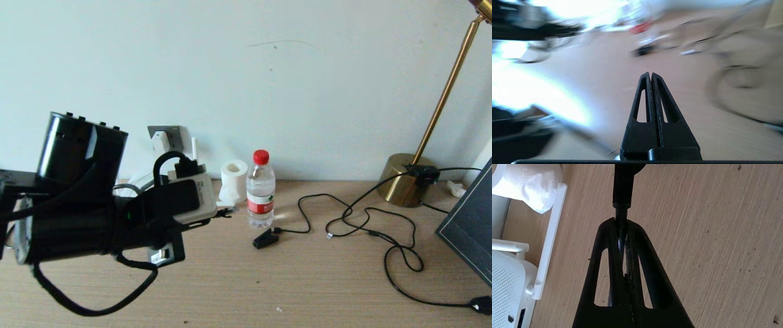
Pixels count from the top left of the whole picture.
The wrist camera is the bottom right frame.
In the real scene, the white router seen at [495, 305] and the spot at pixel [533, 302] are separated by 7.0 cm, point to point.
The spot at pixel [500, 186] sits 30.5 cm from the camera.
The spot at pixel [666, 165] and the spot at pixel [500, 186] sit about 20.7 cm from each other.
